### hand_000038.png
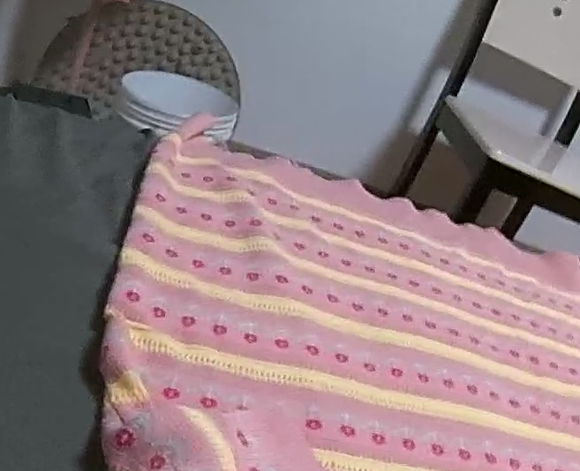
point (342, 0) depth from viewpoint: 152 cm.
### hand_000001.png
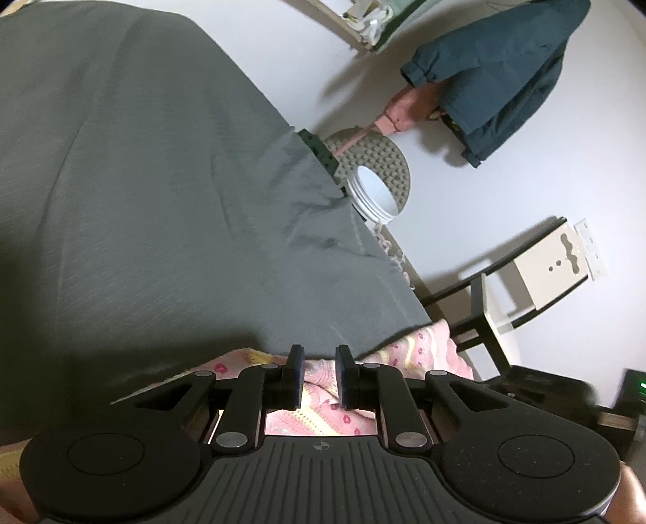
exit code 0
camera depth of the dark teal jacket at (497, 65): 70 cm.
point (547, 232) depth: 115 cm.
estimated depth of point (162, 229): 18 cm.
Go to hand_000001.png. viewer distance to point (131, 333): 14 cm.
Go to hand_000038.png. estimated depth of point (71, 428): 26 cm.
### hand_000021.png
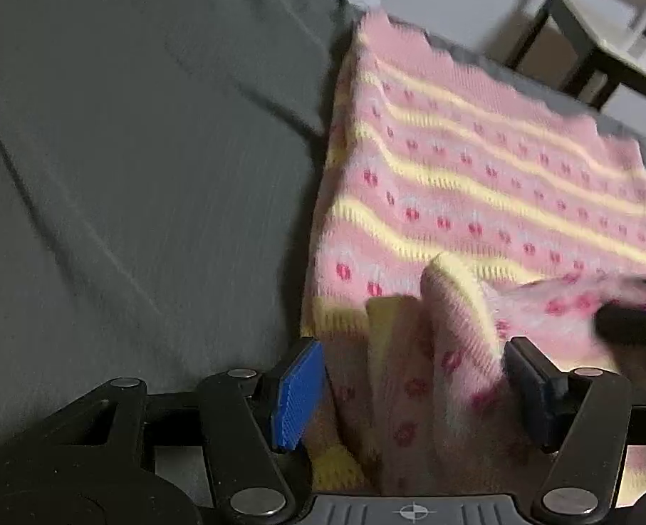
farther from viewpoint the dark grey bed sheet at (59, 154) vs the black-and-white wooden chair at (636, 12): The black-and-white wooden chair.
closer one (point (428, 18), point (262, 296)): Point (262, 296).
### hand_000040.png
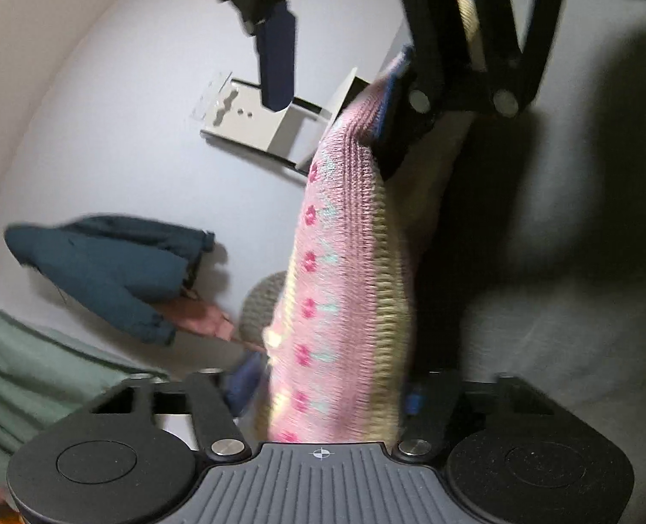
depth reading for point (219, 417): 7 cm.
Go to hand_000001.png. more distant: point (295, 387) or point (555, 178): Point (555, 178).
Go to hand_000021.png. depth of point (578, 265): 28 cm.
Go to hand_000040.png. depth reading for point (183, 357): 135 cm.
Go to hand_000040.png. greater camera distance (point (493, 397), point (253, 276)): Point (253, 276).
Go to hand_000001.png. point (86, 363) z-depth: 11 cm.
